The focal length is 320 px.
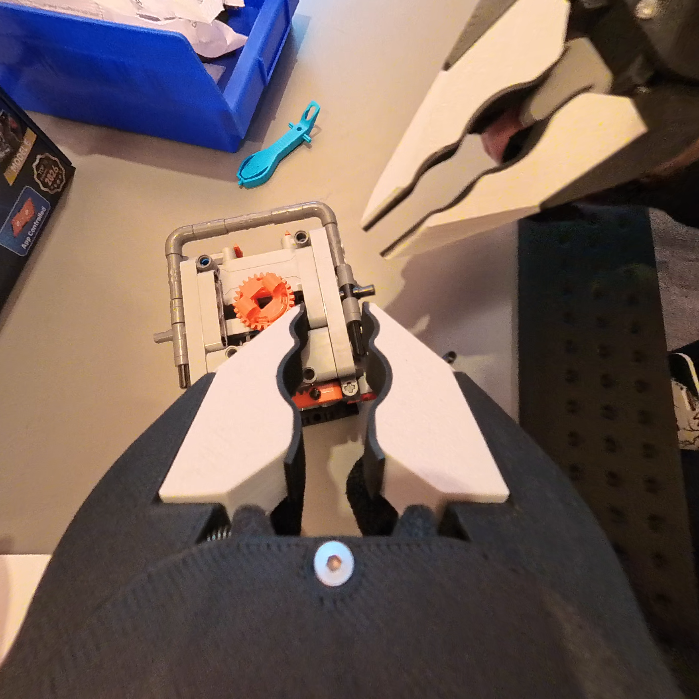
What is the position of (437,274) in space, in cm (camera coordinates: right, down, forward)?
(7.2, -6.3, 26.9)

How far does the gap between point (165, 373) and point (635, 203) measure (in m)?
0.359

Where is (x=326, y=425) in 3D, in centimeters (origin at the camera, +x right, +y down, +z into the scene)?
(-1.8, 5.6, 23.9)

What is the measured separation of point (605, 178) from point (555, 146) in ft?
0.074

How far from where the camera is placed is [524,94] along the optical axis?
0.127m

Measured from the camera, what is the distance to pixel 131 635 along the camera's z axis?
4.2cm

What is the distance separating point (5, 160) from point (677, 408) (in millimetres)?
524

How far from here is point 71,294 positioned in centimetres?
25.4

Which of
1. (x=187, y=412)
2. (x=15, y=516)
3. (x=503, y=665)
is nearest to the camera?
(x=503, y=665)

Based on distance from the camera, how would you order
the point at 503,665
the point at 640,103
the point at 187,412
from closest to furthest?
the point at 503,665 → the point at 187,412 → the point at 640,103

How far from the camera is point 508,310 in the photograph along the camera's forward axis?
0.264 metres

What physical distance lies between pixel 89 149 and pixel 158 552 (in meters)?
0.387

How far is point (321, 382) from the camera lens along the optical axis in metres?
0.145

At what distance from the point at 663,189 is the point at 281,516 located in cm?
31.3

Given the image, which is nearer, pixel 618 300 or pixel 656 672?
pixel 656 672

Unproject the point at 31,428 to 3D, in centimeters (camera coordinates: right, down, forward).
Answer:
(-23.7, 5.8, 22.9)

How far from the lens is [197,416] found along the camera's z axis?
78 millimetres

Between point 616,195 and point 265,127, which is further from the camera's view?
point 265,127

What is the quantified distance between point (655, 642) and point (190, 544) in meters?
0.282

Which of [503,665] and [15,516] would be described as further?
[15,516]

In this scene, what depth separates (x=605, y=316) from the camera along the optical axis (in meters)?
0.245

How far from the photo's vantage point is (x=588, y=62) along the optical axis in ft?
0.416

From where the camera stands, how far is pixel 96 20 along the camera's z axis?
19.0cm
